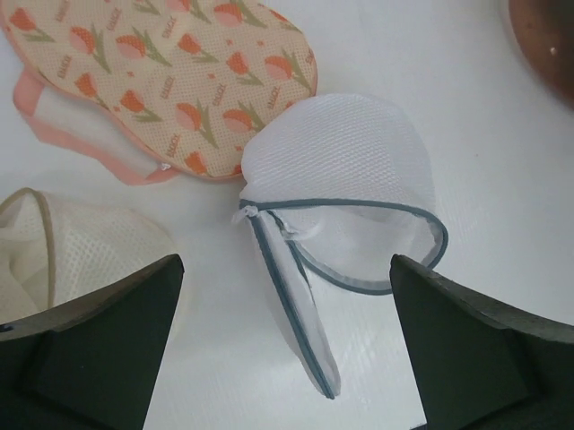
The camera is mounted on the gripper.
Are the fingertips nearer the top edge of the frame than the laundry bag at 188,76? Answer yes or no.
No.
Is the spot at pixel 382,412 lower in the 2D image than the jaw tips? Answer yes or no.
Yes.
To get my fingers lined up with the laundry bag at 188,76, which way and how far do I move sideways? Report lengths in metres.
For the laundry bag at 188,76: 0.093 metres to the left.
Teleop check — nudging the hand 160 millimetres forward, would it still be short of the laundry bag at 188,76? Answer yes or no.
yes
